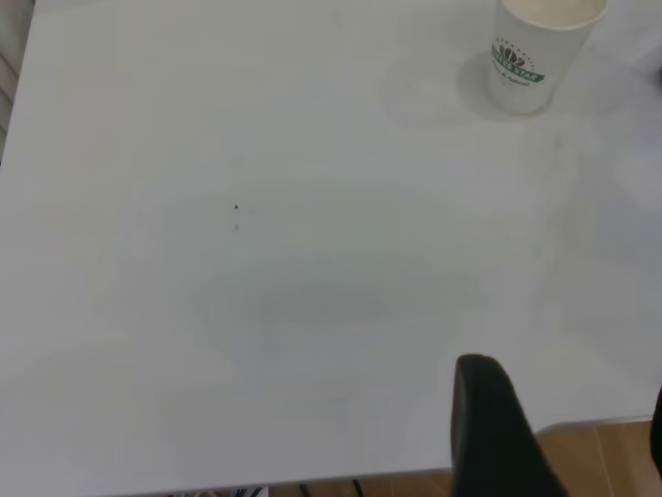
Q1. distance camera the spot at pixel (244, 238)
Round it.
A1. Depth: 55cm.

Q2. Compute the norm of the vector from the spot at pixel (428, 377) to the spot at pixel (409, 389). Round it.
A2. Roughly 2cm in a straight line.

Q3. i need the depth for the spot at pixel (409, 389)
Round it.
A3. I'd say 49cm.

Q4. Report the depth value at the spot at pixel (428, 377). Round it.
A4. Close to 50cm.

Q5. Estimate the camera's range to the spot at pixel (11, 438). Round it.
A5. About 48cm from the camera.

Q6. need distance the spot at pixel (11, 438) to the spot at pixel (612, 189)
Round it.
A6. That's roughly 53cm.

